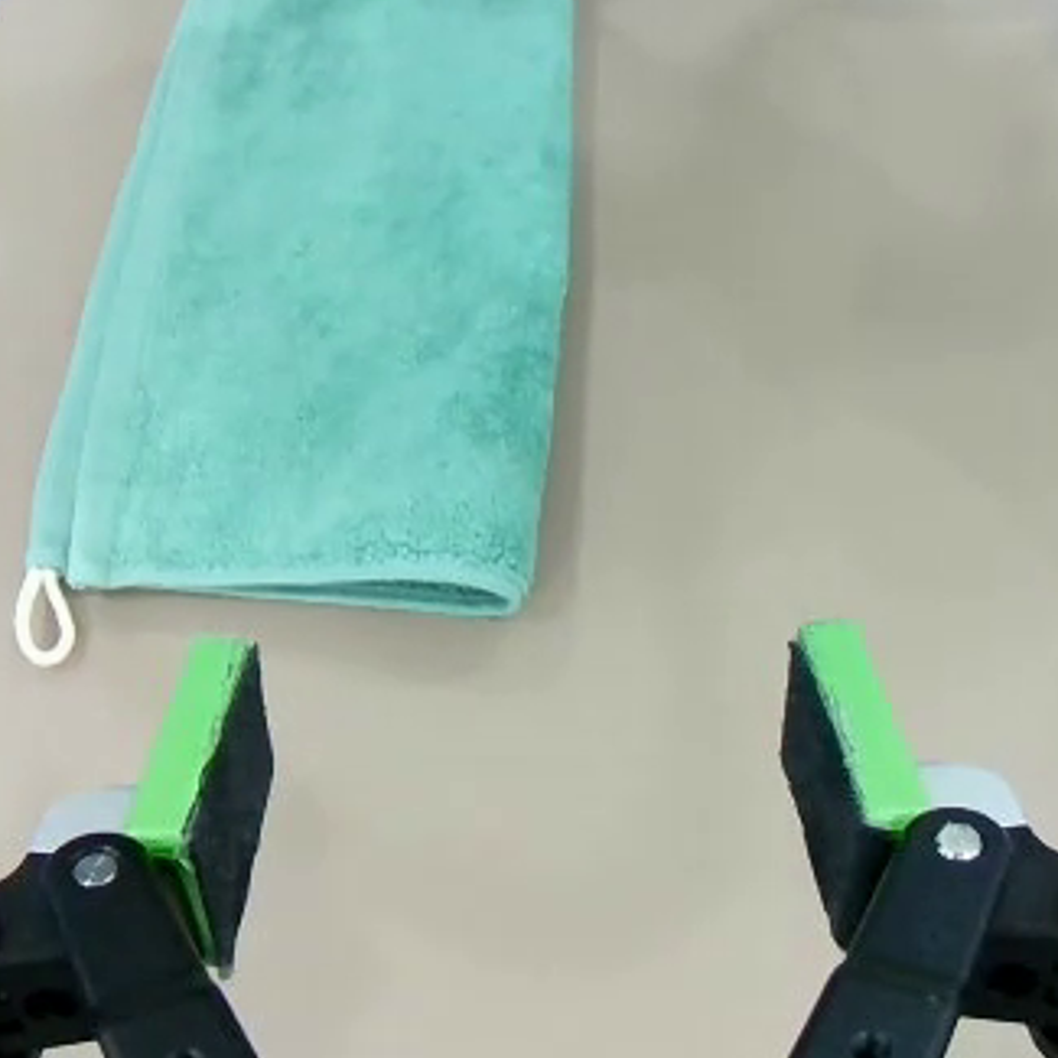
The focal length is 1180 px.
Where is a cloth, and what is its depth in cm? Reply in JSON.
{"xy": [307, 411], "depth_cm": 40.8}
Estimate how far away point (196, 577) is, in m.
0.374
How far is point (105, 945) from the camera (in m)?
0.084
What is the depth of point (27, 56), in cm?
50.1
